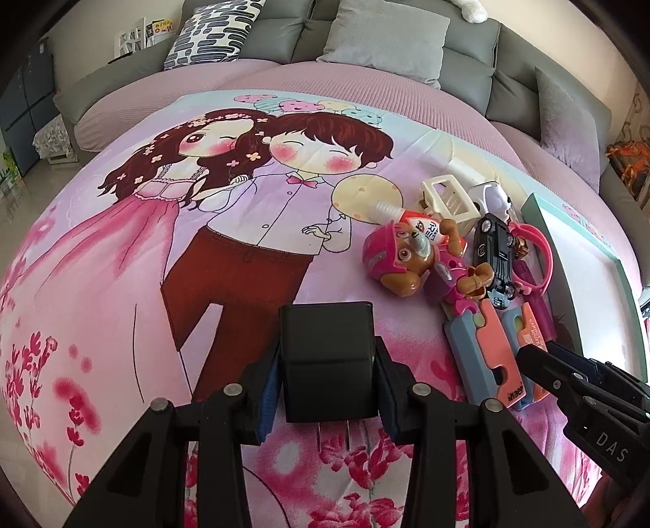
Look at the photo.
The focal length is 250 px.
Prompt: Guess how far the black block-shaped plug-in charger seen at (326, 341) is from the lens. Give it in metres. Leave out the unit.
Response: 0.099

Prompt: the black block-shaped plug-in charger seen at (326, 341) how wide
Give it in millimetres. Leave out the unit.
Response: 37

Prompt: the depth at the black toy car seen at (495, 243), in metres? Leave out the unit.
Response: 0.155

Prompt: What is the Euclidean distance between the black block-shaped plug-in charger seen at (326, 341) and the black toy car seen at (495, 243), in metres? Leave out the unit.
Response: 0.150

